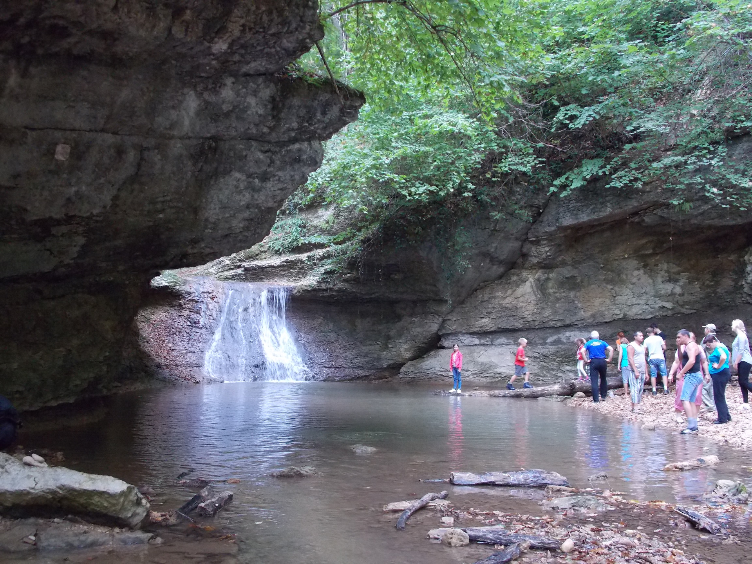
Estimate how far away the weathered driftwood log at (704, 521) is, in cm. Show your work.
Edges: (674, 507), (725, 533)
Actual span ≈ 43.5 cm
Apparent span = √((725 - 674)² + (533 - 507)²) = 57 px
Focal length ≈ 540 px
Depth = focal length · actual span / apparent span = 540 · 43.5 / 57 = 412.1 cm
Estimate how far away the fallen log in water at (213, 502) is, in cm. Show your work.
Edges: (198, 513), (233, 494)
Actual span ≈ 33.6 cm
Apparent span = √((233 - 198)² + (513 - 494)²) = 40 px
Depth = focal length · actual span / apparent span = 540 · 33.6 / 40 = 453.6 cm
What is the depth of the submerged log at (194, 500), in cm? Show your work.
Edges: (180, 513), (210, 489)
Actual span ≈ 32.5 cm
Apparent span = √((210 - 180)² + (513 - 489)²) = 38 px
Depth = focal length · actual span / apparent span = 540 · 32.5 / 38 = 461.8 cm
